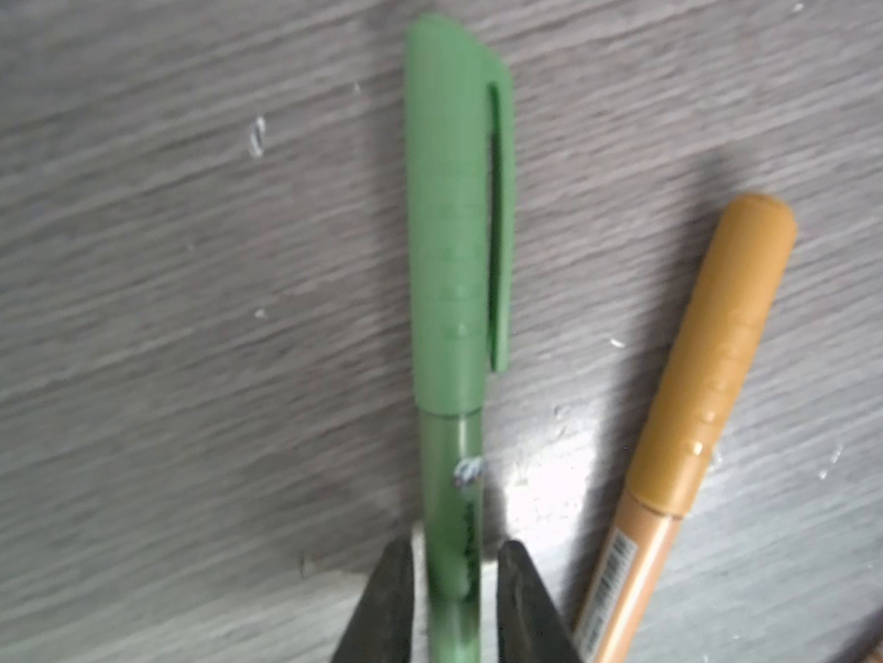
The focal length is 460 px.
Prompt: Tapping the green pen at (459, 81) on its right side as the camera sees it: will that move the green pen at (459, 81) away from the orange-brown pen at (740, 276)?
Response: yes

Prompt: Should a hand pushing the orange-brown pen at (740, 276) toward the gripper rest on its left side, camera's view?
Response: no

